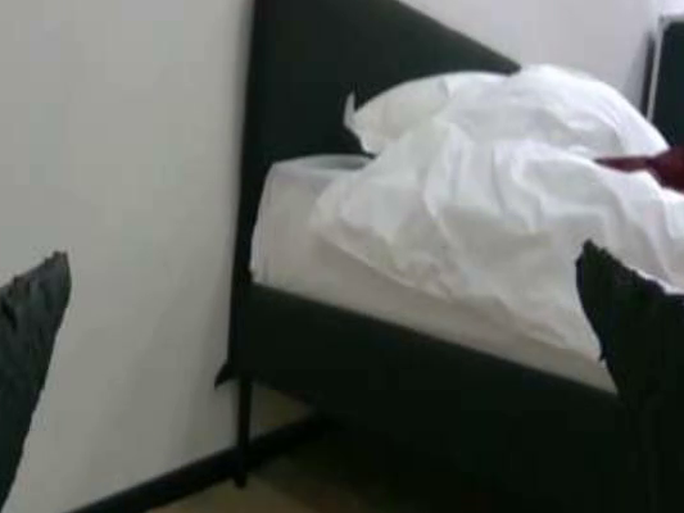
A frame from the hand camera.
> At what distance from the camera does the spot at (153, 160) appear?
I'd say 40.2 inches.
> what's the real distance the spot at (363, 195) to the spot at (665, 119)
124.3 inches
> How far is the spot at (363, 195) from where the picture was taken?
It's about 41.3 inches away.
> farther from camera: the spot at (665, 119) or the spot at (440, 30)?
My answer is the spot at (665, 119).
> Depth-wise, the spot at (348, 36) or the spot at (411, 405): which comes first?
The spot at (411, 405), by the look of it.
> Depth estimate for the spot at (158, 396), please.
I'd say 43.0 inches.
